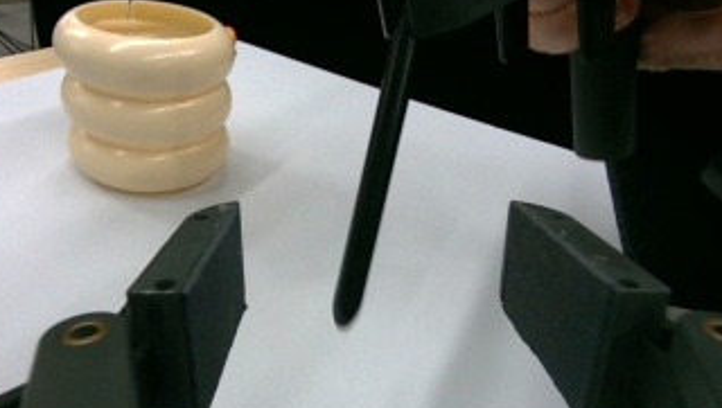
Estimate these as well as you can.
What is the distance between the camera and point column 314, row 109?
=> 18.8 inches
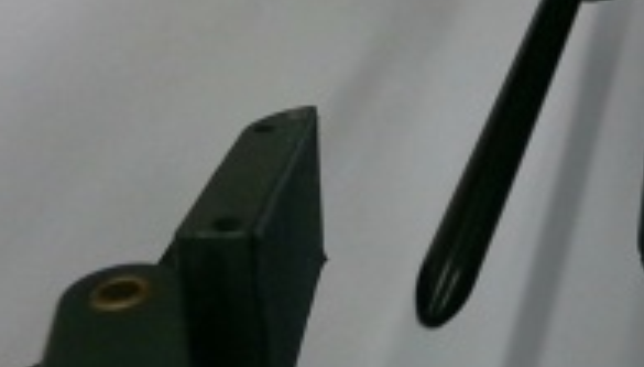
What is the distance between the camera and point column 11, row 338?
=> 6.8 inches
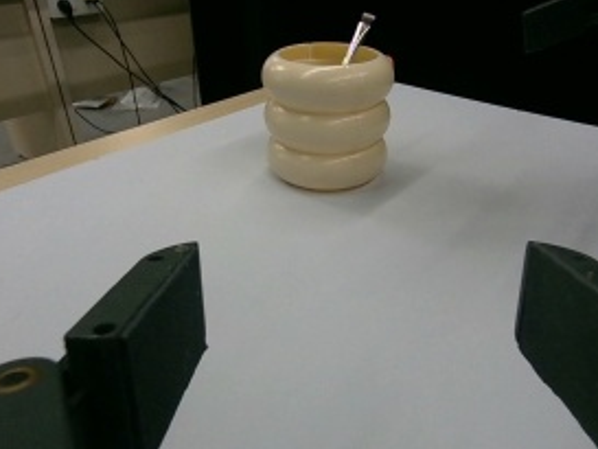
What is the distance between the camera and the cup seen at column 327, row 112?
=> 14.0 inches
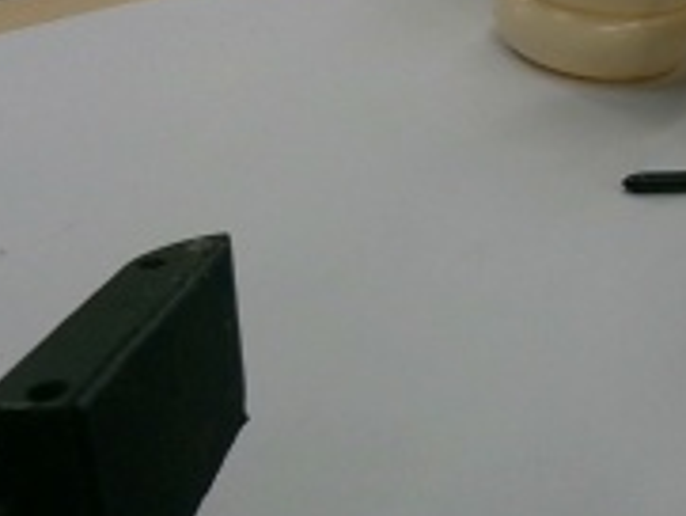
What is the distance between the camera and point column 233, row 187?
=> 12.1 inches
